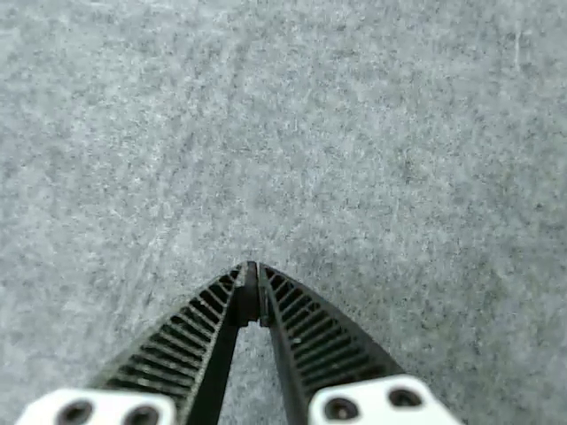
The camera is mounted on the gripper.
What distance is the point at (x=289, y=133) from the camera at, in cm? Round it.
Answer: 16 cm
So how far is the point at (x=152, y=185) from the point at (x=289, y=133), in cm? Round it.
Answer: 6 cm
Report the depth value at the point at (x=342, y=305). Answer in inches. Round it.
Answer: 6 in
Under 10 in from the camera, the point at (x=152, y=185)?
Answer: yes
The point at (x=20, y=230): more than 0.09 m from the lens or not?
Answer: yes
